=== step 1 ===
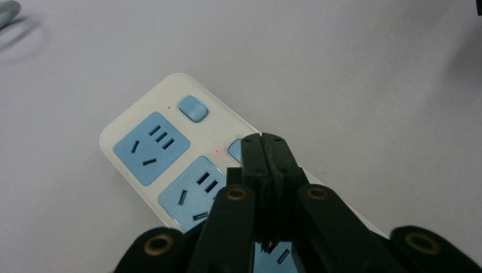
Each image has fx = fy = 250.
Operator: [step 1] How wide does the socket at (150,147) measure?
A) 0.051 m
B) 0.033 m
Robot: B
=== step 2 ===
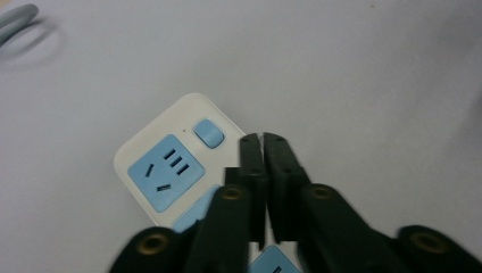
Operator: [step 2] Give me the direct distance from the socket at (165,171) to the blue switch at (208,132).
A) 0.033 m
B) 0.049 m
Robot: A
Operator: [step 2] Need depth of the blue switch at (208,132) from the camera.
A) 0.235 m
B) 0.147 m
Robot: B
